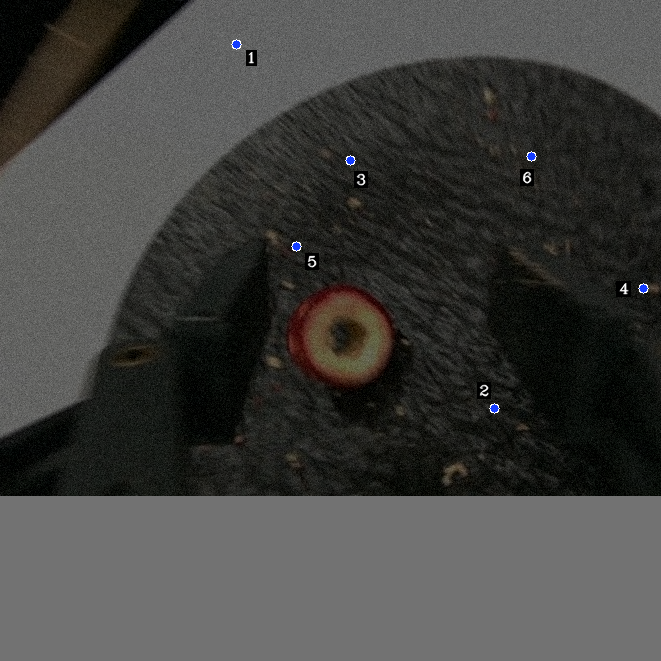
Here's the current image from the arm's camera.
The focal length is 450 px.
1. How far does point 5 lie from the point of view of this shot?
186 millimeters
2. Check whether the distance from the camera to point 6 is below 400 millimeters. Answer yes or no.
yes
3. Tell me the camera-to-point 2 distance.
113 millimeters
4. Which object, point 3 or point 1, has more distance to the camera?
point 1
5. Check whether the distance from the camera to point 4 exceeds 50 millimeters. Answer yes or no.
yes
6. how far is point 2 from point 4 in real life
48 millimeters
